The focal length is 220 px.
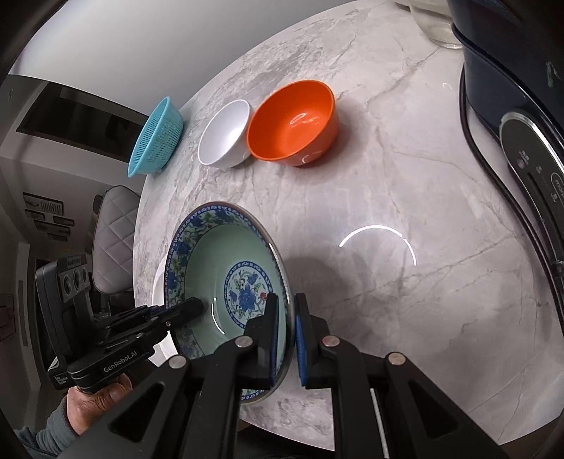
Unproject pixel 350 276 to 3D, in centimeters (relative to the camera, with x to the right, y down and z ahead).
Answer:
(6.0, 2.9, 18.8)

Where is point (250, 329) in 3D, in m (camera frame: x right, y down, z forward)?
(-0.015, 0.038, 0.090)

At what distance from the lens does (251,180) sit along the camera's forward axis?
0.928 feet

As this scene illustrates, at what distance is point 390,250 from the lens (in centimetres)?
16.9

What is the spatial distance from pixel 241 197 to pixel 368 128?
0.187m

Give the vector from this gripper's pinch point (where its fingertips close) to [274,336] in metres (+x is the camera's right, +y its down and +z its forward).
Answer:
(-0.005, 0.003, -0.042)

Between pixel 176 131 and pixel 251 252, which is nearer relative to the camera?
pixel 251 252

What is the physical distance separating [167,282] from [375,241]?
194mm

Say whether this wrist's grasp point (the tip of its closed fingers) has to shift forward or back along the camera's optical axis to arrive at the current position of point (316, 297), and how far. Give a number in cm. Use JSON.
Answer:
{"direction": "forward", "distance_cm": 7.5}

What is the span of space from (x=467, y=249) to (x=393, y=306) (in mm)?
80

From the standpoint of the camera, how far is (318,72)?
0.246 m

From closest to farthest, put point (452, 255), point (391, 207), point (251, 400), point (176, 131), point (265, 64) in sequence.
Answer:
point (251, 400), point (452, 255), point (391, 207), point (265, 64), point (176, 131)

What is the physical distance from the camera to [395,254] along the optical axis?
0.546ft

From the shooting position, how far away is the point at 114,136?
253.8 cm

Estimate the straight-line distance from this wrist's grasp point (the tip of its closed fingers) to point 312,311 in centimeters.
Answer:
8.5

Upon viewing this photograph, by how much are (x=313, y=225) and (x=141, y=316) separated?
205 millimetres

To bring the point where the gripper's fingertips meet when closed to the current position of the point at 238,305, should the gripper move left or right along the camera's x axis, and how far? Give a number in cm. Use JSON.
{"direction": "left", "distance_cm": 4.0}

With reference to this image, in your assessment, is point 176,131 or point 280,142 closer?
point 280,142

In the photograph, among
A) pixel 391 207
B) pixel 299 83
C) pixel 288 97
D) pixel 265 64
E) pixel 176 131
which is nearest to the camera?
pixel 391 207

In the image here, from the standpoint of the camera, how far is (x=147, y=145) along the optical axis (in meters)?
0.399

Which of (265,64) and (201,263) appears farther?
(265,64)

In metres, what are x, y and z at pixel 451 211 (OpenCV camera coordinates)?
(0.141, -0.027, 0.140)

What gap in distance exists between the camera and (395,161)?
0.175 m

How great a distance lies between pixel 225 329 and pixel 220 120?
298 mm

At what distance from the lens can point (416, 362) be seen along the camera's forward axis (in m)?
0.137

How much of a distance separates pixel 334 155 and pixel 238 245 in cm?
14.0

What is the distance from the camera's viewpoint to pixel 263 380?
0.215 ft
